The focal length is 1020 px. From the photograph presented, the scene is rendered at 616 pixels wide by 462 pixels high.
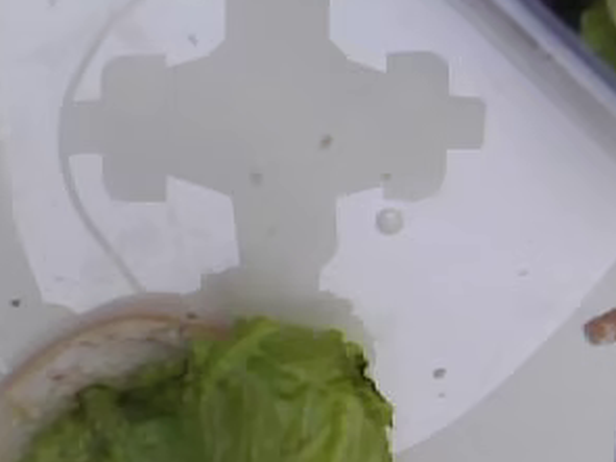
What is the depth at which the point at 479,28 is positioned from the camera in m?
0.21

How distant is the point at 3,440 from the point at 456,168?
116 mm

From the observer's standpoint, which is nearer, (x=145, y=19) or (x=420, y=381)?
(x=145, y=19)

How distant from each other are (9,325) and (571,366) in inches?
5.04

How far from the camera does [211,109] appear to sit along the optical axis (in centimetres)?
21.6

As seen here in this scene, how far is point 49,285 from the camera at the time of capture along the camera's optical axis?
0.741ft

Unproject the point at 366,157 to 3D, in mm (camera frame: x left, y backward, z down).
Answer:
(-13, -221, -16)

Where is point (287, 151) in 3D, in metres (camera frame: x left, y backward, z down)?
(0.005, -0.220, -0.017)

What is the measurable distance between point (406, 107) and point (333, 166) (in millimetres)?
20

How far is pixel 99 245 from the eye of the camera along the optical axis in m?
0.22

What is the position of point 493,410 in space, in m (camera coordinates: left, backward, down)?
(-0.043, -0.239, 0.042)

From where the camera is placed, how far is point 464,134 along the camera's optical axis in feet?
0.72

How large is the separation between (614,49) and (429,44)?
42 millimetres

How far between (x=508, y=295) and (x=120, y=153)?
92 millimetres

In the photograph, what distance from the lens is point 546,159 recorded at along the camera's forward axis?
0.22m

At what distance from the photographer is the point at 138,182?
22.0 centimetres

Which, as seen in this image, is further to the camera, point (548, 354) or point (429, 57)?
point (548, 354)

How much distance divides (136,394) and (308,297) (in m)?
0.04

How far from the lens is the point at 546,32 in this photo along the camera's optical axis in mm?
165

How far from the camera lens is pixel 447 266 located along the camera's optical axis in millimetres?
229

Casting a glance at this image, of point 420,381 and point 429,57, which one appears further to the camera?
point 420,381
